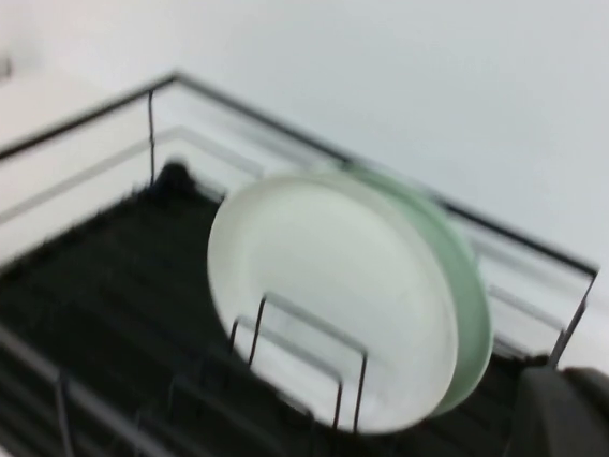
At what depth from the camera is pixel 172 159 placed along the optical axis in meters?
0.583

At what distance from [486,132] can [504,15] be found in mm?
89

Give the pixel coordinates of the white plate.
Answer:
(320, 281)

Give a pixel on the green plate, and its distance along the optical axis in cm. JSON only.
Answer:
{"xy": [469, 313], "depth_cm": 37.2}

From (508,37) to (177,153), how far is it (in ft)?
1.016

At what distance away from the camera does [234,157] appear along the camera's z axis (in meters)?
0.618

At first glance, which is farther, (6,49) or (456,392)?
(6,49)

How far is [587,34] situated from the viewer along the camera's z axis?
41.8 centimetres

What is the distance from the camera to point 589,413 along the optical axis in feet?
0.312

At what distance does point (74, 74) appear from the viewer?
0.659 metres

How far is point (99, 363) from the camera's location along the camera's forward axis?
434 mm

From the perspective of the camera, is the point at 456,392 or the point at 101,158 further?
the point at 101,158

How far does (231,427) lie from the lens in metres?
0.413

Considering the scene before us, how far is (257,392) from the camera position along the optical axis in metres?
0.435

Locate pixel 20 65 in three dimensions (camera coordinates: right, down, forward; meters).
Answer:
(-0.285, -0.164, 0.655)

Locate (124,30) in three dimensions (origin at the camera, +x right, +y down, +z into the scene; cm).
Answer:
(-18.9, -20.9, 68.6)

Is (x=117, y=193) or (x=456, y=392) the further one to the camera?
(x=117, y=193)

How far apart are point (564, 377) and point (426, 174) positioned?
17.58 inches

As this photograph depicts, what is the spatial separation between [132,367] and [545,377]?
36.8 centimetres
